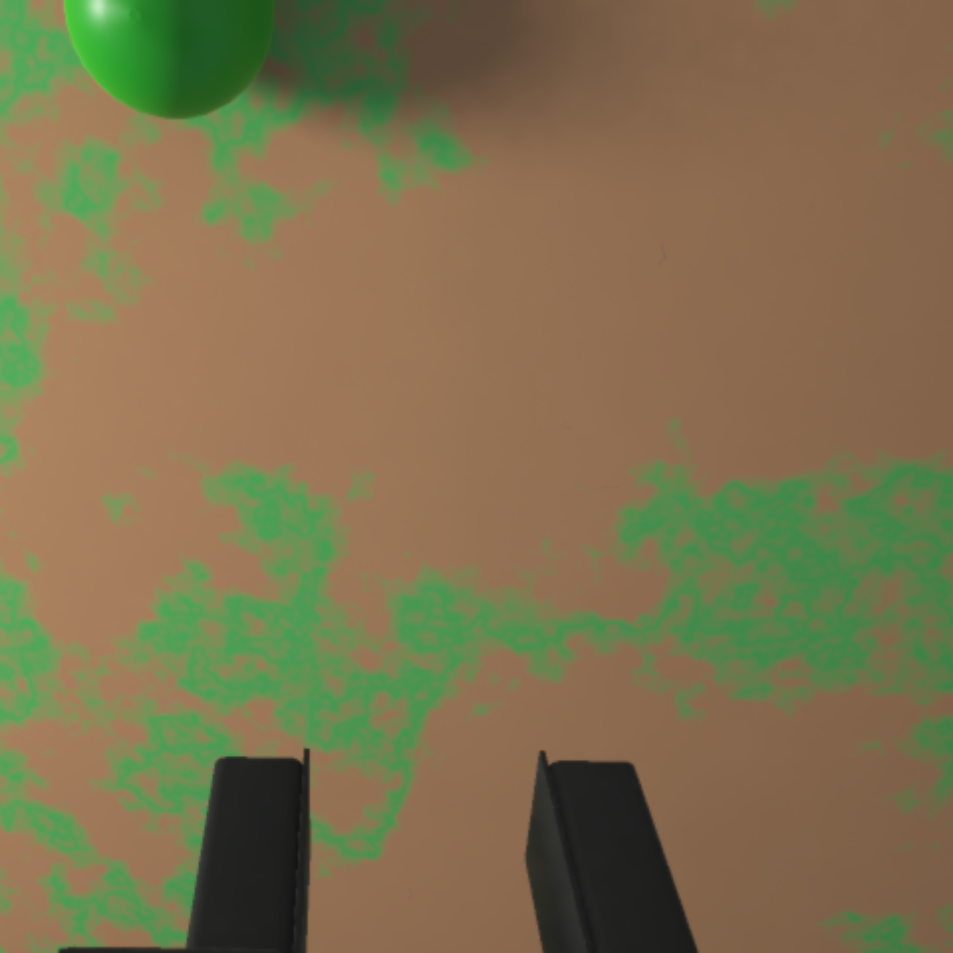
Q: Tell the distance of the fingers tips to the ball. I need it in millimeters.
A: About 136 millimetres.
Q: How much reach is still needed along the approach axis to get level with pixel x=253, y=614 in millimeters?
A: About 143 millimetres.
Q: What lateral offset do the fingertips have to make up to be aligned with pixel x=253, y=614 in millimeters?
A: 35 millimetres left.
